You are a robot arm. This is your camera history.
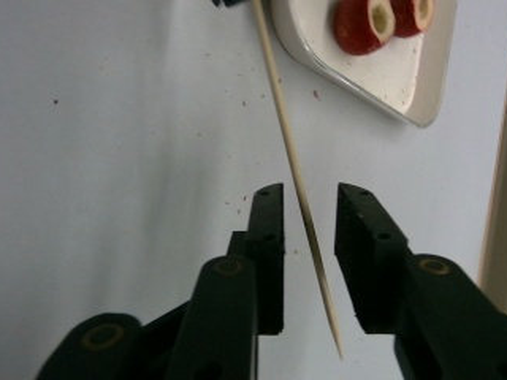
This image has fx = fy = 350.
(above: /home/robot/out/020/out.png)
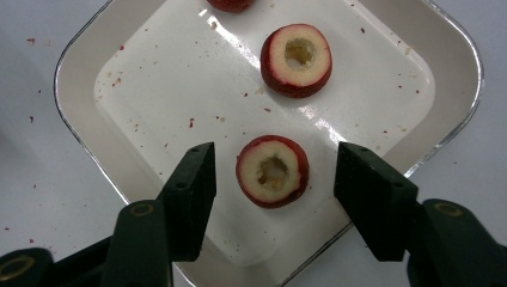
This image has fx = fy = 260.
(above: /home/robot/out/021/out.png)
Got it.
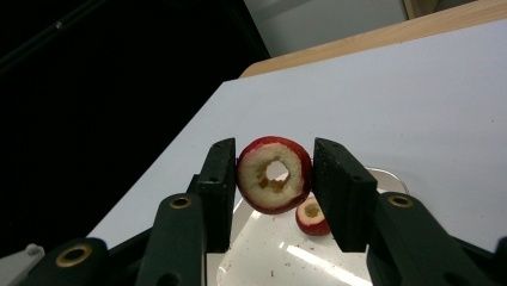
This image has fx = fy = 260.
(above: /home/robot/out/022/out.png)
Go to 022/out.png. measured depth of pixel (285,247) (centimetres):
22.0
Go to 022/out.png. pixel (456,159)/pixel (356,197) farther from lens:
pixel (456,159)
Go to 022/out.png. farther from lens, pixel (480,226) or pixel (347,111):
pixel (347,111)
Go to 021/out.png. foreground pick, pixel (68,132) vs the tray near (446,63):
tray near (446,63)
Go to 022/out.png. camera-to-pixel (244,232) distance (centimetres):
25.9
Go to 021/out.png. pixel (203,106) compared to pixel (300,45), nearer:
pixel (300,45)
